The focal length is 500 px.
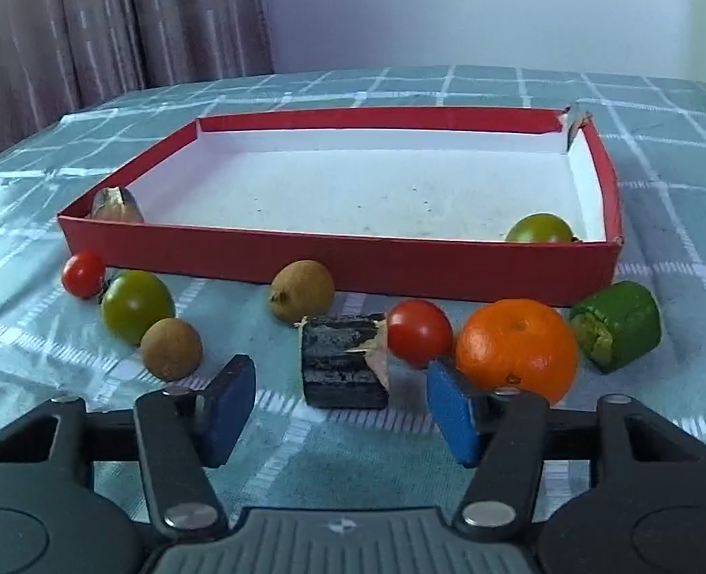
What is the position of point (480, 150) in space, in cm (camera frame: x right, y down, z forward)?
(9.6, -10.2, 36.4)

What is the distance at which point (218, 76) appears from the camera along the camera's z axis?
4.141 feet

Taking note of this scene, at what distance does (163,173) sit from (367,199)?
17.2 centimetres

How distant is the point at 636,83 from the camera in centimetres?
54.3

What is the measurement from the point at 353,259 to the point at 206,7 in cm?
124.3

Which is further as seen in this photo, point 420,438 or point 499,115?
point 499,115

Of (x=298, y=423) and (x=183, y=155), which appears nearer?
(x=298, y=423)

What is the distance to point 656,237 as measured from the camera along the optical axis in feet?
0.83

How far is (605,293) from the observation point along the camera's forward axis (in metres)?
0.18

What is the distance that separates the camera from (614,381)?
17.7 cm

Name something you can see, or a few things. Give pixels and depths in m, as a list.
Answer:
- red box (347,262): 0.229 m
- black chunk (344,361): 0.168 m
- green tomato (540,229): 0.215 m
- dark chunk (114,205): 0.283 m
- green chunk (616,324): 0.170 m

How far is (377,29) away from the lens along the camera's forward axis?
3.835ft

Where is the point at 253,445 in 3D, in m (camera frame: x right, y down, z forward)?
(-0.035, 0.057, 0.175)

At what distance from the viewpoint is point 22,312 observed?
25.2 centimetres

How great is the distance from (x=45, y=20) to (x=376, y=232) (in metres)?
0.97

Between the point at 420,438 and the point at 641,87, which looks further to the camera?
the point at 641,87

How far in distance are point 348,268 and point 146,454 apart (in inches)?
6.59

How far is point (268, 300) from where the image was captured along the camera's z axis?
0.803 ft
